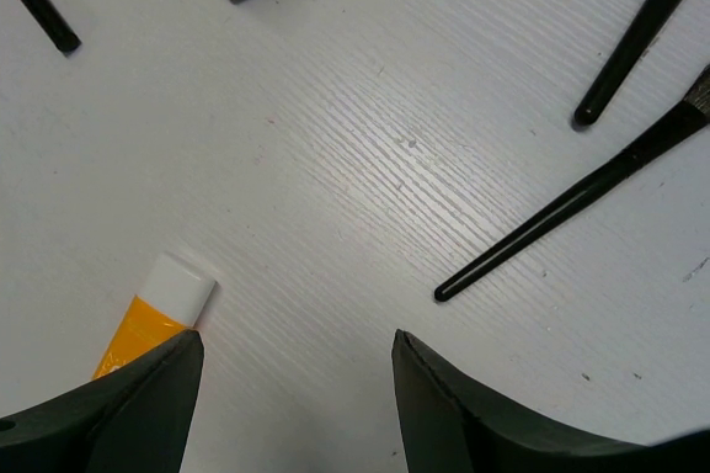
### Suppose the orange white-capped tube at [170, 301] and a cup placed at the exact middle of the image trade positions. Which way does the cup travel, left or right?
left

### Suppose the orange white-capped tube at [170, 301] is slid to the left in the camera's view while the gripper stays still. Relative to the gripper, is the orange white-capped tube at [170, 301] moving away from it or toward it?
away from it

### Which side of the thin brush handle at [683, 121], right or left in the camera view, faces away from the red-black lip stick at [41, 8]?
right

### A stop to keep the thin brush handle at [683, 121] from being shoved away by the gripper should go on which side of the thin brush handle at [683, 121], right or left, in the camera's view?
right

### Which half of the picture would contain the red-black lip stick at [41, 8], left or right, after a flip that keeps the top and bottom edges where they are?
right

